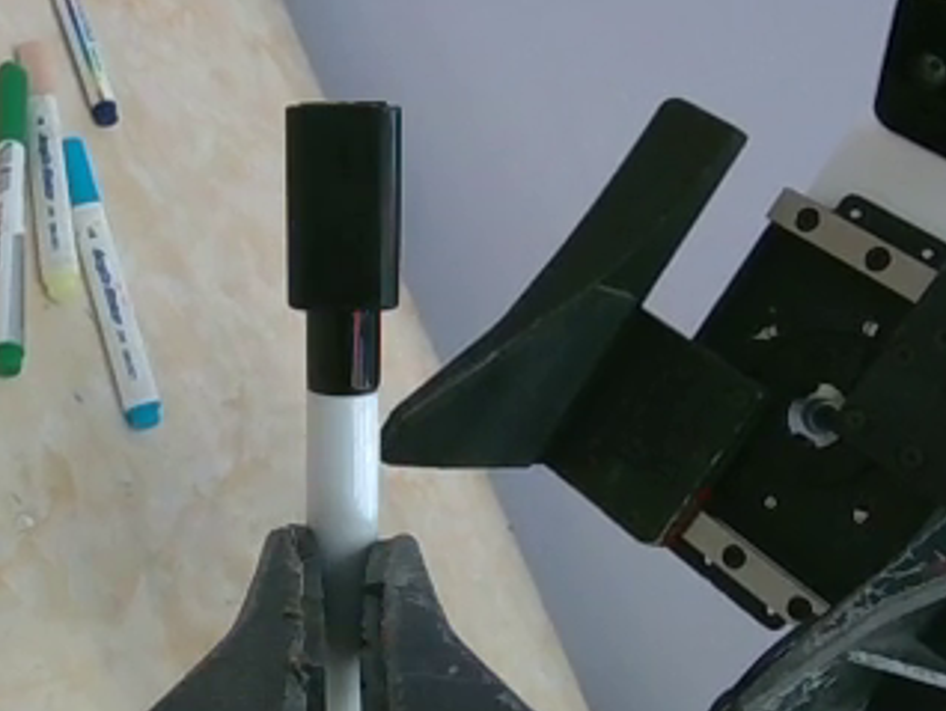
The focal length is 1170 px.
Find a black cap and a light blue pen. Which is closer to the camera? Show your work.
Black cap: pixel (346, 212), depth ≈ 13.0 cm
Light blue pen: pixel (99, 278), depth ≈ 43.7 cm
Compare the depths: 13.0 < 43.7
Closer to the camera: black cap
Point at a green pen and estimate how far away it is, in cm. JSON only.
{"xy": [7, 218], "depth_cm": 39.8}
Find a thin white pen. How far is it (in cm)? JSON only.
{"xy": [337, 477], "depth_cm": 13.8}
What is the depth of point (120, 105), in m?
0.528
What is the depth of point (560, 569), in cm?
79.4
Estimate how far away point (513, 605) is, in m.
0.698
